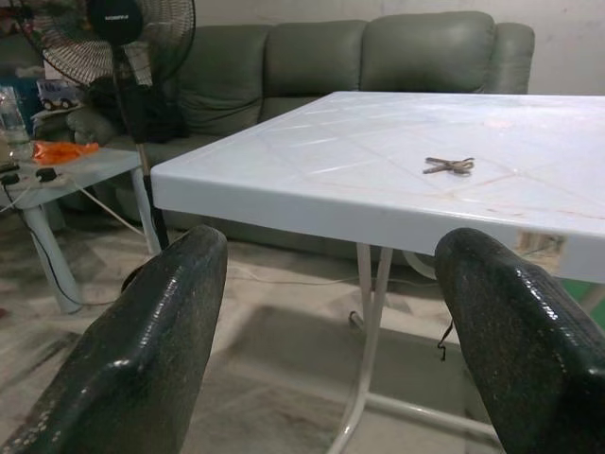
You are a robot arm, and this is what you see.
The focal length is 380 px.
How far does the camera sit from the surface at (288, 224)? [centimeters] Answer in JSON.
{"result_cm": 37.3}
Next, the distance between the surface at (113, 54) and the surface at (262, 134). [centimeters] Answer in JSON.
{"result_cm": 74.9}
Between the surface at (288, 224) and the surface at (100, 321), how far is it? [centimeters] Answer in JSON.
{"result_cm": 31.3}
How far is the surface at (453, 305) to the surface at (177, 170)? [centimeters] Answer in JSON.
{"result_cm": 38.4}
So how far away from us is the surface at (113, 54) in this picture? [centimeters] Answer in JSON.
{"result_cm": 107.3}
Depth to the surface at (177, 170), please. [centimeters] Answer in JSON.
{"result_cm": 42.6}
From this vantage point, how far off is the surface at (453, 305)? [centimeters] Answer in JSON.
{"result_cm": 9.4}
